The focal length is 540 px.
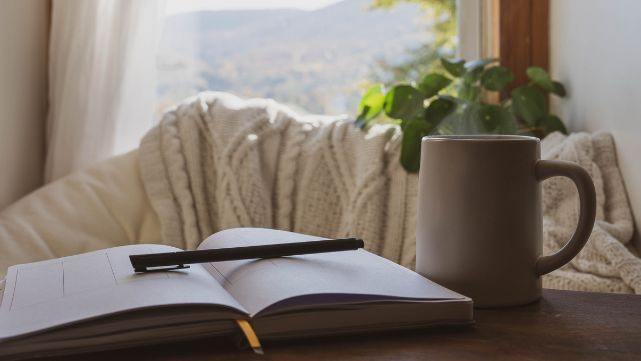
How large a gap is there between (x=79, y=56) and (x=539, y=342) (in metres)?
1.44

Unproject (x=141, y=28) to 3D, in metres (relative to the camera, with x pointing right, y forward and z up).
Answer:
(-0.51, 1.54, 0.43)

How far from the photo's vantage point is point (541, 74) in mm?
1308

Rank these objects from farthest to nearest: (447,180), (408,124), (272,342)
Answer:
(408,124), (447,180), (272,342)

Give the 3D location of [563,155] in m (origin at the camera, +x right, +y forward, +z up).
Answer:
(0.44, 0.98, 0.04)

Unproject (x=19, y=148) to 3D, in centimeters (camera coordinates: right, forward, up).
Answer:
(-83, 148, 9)

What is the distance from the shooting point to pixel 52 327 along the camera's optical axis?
1.13 ft

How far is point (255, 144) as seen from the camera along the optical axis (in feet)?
4.14

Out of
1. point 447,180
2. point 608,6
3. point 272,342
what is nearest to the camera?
point 272,342

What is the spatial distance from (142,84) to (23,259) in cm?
63

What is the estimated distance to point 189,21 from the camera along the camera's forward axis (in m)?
1.69

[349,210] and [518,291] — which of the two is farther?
[349,210]

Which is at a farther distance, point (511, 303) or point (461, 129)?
point (461, 129)

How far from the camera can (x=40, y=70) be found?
155 centimetres

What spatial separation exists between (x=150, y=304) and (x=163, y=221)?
901mm

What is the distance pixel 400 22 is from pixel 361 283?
4.78 ft

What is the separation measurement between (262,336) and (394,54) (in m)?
1.50

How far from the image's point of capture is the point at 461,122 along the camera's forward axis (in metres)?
1.20

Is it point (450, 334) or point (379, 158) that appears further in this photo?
point (379, 158)

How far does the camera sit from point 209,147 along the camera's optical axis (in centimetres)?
131

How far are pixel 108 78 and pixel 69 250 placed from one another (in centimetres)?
56

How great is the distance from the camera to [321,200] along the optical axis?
4.13 ft

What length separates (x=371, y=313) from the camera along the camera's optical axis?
41cm
